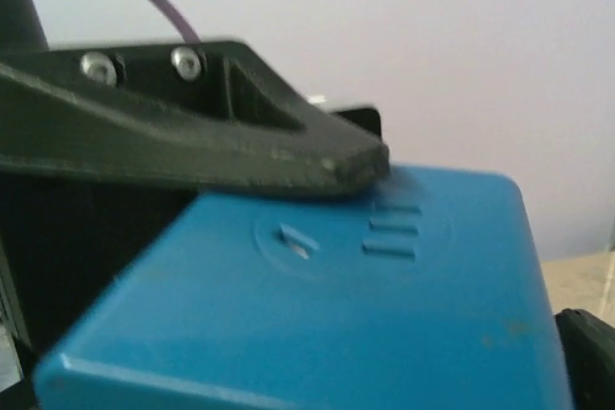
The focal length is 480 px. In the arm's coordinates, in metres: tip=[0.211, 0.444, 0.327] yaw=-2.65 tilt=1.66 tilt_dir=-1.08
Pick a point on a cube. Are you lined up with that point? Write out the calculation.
Cube: at (335, 309)
Going straight down, the gripper lands at: (362, 338)
Error right in the picture ≈ -0.004 m
Error up in the picture ≈ -0.030 m (as if seen from straight overhead; perspective puts the point's pixel above the landing spot)
Picture right, in the arm's axes = (cos(yaw), sin(yaw)) = (cos(-2.65), sin(-2.65)) = (-0.882, -0.472)
Picture up, in the arm's axes = (-sin(yaw), cos(yaw)) = (0.472, -0.882)
Move = error right × picture right + error up × picture up = -0.004 × (-0.882, -0.472) + (-0.030) × (0.472, -0.882) = (-0.011, 0.028) m
Target = tip + move = (0.211, 0.444) + (-0.011, 0.028) = (0.200, 0.472) m
Length of the move = √((-0.011)² + 0.028²) = 0.030 m
Lined up (within 0.02 m)? 0.030 ≥ 0.02, so no
